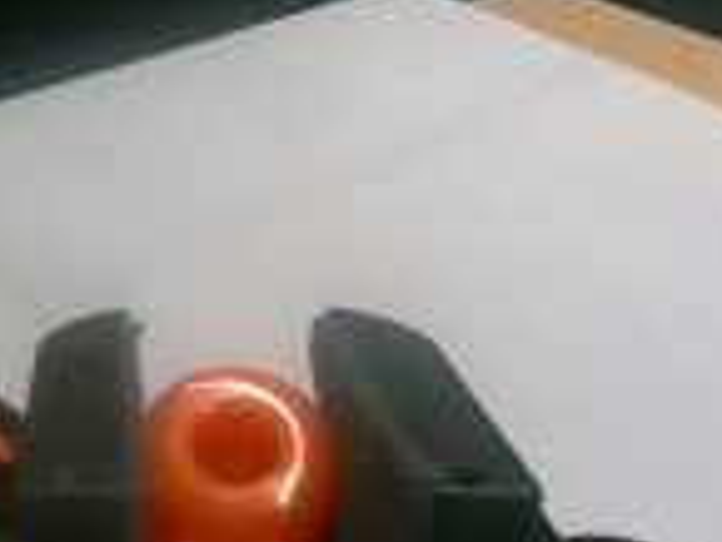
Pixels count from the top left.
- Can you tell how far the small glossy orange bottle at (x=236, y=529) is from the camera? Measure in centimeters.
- 9.0 cm.
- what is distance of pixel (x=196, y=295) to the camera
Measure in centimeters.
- 36.5 cm.
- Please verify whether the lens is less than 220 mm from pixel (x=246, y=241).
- No.
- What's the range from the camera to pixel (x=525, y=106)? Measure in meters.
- 0.488 m.
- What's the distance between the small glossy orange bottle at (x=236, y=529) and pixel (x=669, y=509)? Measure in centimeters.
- 22.4 cm.
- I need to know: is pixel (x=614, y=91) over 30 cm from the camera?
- Yes.
